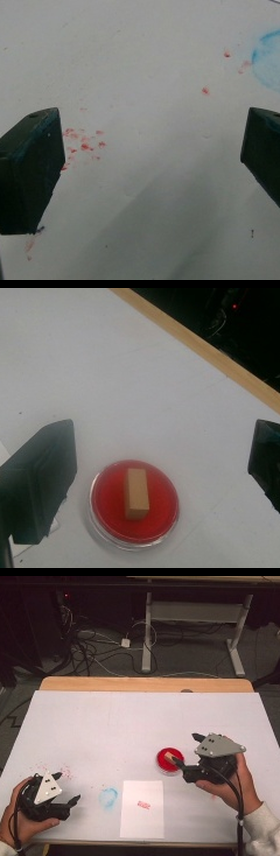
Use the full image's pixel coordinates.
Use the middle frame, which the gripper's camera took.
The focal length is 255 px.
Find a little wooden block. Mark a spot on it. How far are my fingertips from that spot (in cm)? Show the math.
Where the fingertips would meet: at (163, 442), depth: about 11.2 cm
Little wooden block: at (135, 492), depth: about 19.4 cm
Forward = object depth - fingertip depth = 19.4 - 11.2 = 8.2 cm
Right of the fingertips: about -1.4 cm
Down from the fingertips: about 4.3 cm
Distance = sqrt(forward^2 + right^2 + down^2) = sqrt(8.2^2 + (-1.4)^2 + 4.3^2) = 9.4 cm
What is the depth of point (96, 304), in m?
0.474
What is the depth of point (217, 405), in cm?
36.2
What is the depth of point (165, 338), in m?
0.454
